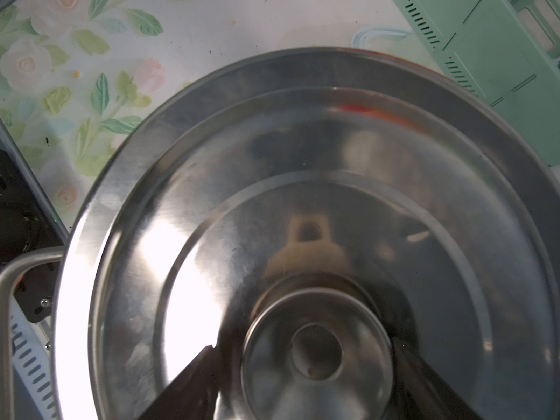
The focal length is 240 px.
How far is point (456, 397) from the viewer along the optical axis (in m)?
0.057

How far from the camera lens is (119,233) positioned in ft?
0.380

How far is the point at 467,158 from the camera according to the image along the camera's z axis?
4.24 inches

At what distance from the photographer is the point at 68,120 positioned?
336 mm

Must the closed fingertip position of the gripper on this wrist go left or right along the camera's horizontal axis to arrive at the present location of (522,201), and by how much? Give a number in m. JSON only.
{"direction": "right", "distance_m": 0.106}

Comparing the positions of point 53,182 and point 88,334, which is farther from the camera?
point 53,182

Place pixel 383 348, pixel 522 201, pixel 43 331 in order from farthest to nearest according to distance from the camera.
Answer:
pixel 43 331, pixel 522 201, pixel 383 348

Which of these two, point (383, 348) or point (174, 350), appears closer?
point (383, 348)

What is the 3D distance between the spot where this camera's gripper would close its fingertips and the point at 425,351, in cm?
5.5

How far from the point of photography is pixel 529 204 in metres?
0.101

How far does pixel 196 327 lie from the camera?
10.7 cm

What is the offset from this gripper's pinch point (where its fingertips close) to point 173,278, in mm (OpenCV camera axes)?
(-58, -23, 21)

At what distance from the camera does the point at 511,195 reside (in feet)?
0.339

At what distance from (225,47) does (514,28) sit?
12.58 inches

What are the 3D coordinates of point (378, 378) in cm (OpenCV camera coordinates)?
(3.2, 5.1, 7.3)

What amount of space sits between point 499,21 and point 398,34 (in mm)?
103

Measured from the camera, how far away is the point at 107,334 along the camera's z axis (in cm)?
10.9

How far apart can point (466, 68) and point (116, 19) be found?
45.9 cm

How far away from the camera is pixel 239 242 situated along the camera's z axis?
112 millimetres

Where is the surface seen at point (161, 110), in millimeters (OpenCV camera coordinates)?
(-56, -44, 119)

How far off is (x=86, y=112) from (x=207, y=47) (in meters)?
0.178

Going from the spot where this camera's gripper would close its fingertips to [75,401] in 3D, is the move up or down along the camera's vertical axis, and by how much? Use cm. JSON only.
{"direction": "down", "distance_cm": 1.9}

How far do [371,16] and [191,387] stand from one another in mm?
395

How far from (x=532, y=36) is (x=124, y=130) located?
1.510ft

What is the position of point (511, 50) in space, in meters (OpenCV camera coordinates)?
(0.238, -0.153, 0.229)

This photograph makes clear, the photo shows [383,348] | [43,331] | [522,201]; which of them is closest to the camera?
[383,348]

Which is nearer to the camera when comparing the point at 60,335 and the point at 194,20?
the point at 60,335
